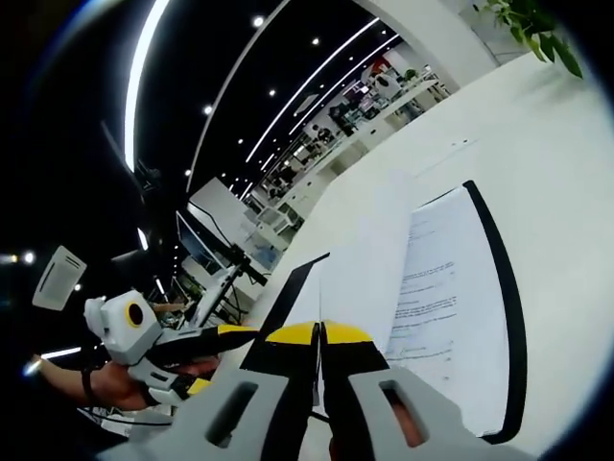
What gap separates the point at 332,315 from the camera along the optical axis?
0.278m

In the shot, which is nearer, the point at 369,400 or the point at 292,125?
the point at 369,400

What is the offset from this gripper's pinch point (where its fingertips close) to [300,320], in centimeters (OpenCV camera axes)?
(-2.8, 8.9, 21.3)

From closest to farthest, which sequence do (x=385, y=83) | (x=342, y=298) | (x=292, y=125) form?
1. (x=342, y=298)
2. (x=385, y=83)
3. (x=292, y=125)

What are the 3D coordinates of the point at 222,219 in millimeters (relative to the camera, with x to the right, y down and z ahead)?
(-2120, -367, 4323)

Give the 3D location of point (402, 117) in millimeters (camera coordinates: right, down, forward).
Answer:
(1892, -2532, 3546)

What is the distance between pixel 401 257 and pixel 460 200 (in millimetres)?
119

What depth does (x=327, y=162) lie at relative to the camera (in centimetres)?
266.7

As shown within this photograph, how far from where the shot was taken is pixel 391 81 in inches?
121.07

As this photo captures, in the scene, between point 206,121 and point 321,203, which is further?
point 206,121

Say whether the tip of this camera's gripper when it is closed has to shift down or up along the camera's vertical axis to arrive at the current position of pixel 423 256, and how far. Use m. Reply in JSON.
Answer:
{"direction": "up", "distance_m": 0.036}

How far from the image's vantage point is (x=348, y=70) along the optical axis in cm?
484.5

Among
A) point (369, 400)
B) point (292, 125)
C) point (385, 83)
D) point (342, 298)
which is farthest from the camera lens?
point (292, 125)

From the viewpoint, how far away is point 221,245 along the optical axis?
0.680 m

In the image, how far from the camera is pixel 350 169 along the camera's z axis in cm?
101.4

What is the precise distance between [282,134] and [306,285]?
235.54 inches

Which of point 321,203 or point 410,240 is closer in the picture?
point 410,240

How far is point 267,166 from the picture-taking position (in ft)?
18.569

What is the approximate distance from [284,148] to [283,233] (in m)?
3.274

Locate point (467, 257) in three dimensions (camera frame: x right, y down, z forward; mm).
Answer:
(155, 23, 162)

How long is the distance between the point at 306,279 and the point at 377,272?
21.8 centimetres

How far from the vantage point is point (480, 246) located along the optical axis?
156mm

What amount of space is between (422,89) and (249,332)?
2.492 m

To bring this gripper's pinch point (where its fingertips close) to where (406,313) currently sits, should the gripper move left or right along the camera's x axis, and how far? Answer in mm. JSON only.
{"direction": "right", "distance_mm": 89}

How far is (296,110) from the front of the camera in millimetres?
5266

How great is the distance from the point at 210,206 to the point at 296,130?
335.7 centimetres

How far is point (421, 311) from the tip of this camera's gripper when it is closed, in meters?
0.109
